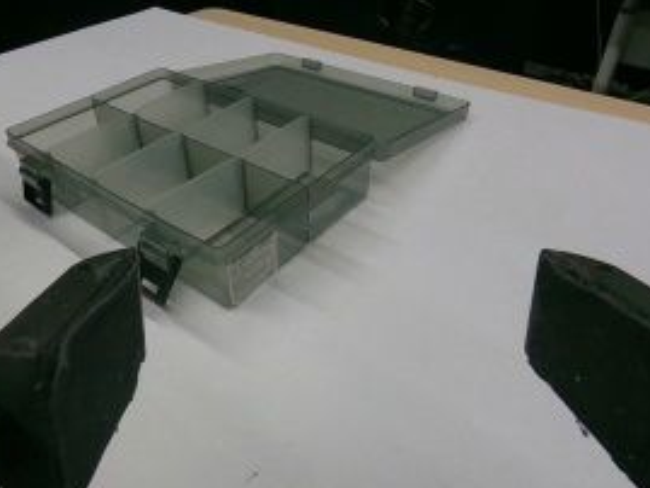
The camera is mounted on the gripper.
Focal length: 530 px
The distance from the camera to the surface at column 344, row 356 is 23.5 cm.
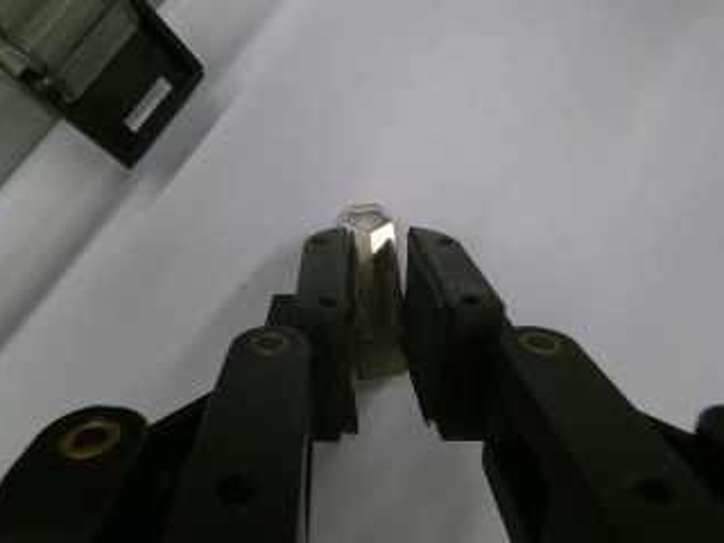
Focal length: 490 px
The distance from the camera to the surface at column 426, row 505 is 11.0 cm.
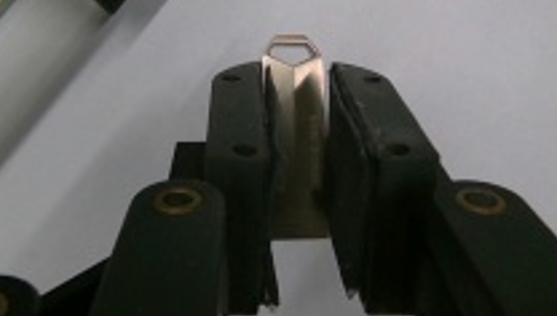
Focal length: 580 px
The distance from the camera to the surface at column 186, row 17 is 13.6 cm.
